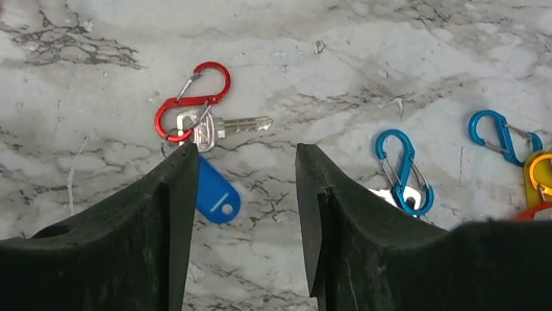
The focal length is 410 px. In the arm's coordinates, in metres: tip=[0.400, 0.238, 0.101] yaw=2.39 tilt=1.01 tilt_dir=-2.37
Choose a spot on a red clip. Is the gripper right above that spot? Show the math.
Red clip: pixel (178, 101)
Where the gripper would land: (237, 152)
Gap right in the picture ≈ -0.032 m
Gap up in the picture ≈ 0.027 m
Picture right, in the arm's axes = (cos(yaw), sin(yaw)) = (cos(2.39), sin(2.39)) = (-0.731, 0.683)
Picture up, in the arm's axes = (-sin(yaw), cos(yaw)) = (-0.683, -0.731)
Move = gap right × picture right + gap up × picture up = -0.032 × (-0.731, 0.683) + 0.027 × (-0.683, -0.731) = (0.005, -0.042) m
Target = tip + move = (0.400, 0.238) + (0.005, -0.042) = (0.405, 0.196) m
Distance to move = √(0.005² + (-0.042)²) = 0.042 m
Lined up (within 0.02 m)? 0.042 ≥ 0.02, so no
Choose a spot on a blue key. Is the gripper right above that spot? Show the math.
Blue key: pixel (218, 198)
Where the gripper would land: (237, 152)
Gap right in the picture ≈ -0.010 m
Gap up in the picture ≈ -0.026 m
Picture right, in the arm's axes = (cos(yaw), sin(yaw)) = (cos(2.39), sin(2.39)) = (-0.731, 0.683)
Picture up, in the arm's axes = (-sin(yaw), cos(yaw)) = (-0.683, -0.731)
Move = gap right × picture right + gap up × picture up = -0.010 × (-0.731, 0.683) + (-0.026) × (-0.683, -0.731) = (0.025, 0.012) m
Target = tip + move = (0.400, 0.238) + (0.025, 0.012) = (0.425, 0.250) m
Distance to move = √(0.025² + 0.012²) = 0.028 m
Lined up (within 0.02 m)? 0.028 ≥ 0.02, so no
